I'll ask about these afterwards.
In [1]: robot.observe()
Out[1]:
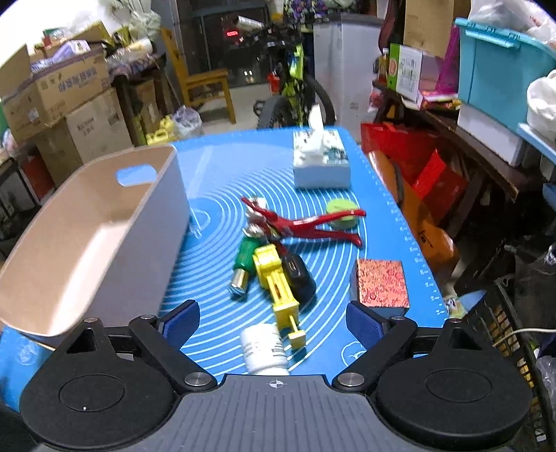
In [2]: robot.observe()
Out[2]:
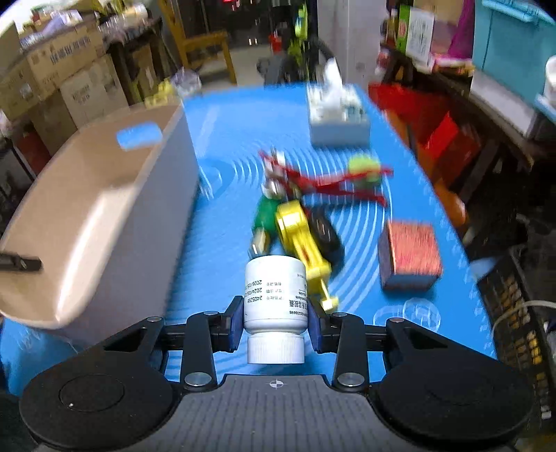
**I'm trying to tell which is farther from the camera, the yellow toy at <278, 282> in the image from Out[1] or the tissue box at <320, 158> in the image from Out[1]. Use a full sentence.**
Measured from the camera, the farther of the yellow toy at <278, 282> in the image from Out[1] and the tissue box at <320, 158> in the image from Out[1] is the tissue box.

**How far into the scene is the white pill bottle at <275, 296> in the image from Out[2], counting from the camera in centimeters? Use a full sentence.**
The white pill bottle at <275, 296> in the image from Out[2] is at a depth of 12.3 cm.

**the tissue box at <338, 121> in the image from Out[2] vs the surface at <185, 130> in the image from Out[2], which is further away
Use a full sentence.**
Comparing the surface at <185, 130> in the image from Out[2] and the tissue box at <338, 121> in the image from Out[2], the more distant object is the tissue box at <338, 121> in the image from Out[2].

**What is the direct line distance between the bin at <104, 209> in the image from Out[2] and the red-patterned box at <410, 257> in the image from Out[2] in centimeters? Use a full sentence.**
A string stretched from the bin at <104, 209> in the image from Out[2] to the red-patterned box at <410, 257> in the image from Out[2] would measure 42.4 cm.

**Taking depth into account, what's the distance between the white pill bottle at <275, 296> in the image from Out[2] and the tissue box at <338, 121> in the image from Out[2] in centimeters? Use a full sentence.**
The white pill bottle at <275, 296> in the image from Out[2] and the tissue box at <338, 121> in the image from Out[2] are 31.2 cm apart.

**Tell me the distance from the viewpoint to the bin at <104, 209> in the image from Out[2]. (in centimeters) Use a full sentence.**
The bin at <104, 209> in the image from Out[2] appears at a camera distance of 34.8 cm.

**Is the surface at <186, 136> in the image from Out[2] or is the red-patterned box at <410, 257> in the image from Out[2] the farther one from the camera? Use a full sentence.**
Out of the surface at <186, 136> in the image from Out[2] and the red-patterned box at <410, 257> in the image from Out[2], the one further from the camera is the surface at <186, 136> in the image from Out[2].

